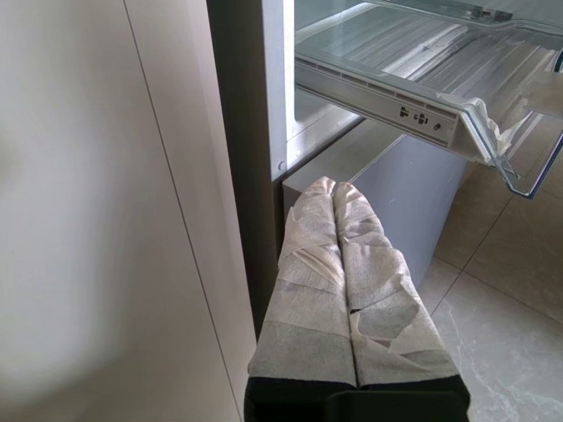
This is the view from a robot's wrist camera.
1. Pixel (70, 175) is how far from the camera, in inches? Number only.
10.7
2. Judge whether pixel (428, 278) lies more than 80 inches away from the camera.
nope
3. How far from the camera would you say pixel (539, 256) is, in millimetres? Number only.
1318
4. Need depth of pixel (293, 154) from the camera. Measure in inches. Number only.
17.4
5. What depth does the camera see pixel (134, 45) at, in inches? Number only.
10.4
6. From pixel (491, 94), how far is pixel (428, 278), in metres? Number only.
0.935
